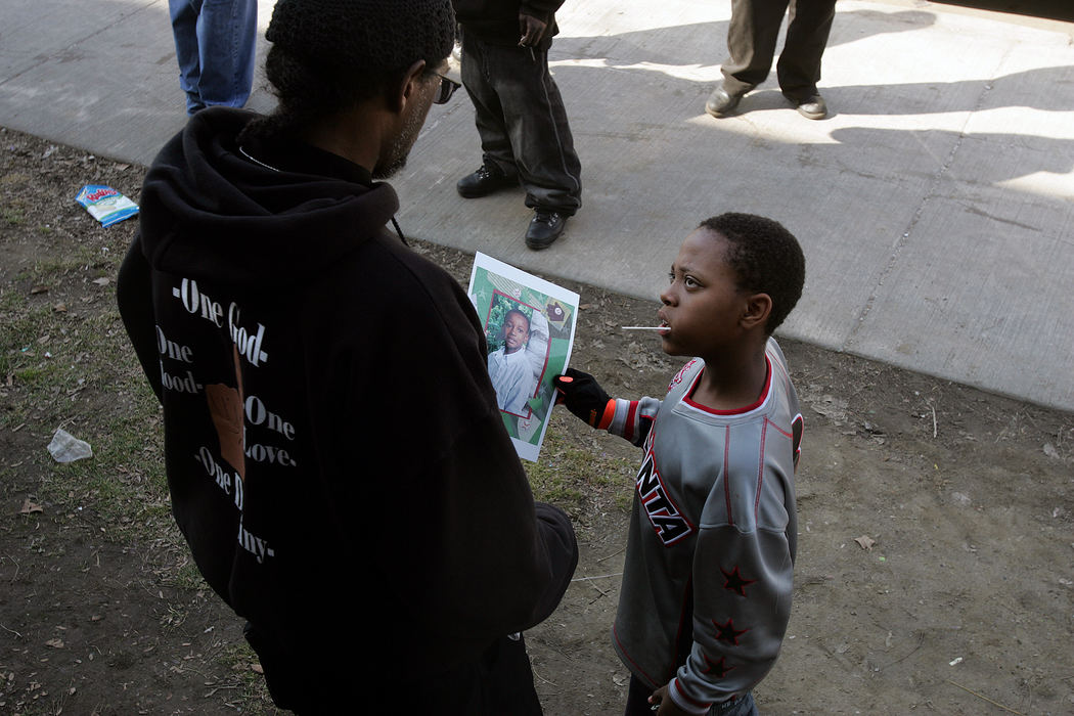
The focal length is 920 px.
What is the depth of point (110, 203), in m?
5.234
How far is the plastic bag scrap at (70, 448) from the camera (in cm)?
377.7
